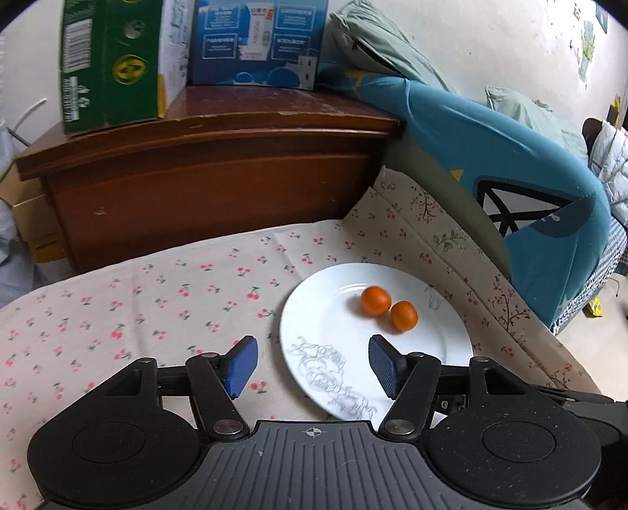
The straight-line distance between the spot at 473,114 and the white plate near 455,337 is 26cm.
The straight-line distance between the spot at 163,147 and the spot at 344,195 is 26cm.
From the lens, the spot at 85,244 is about 29cm away.
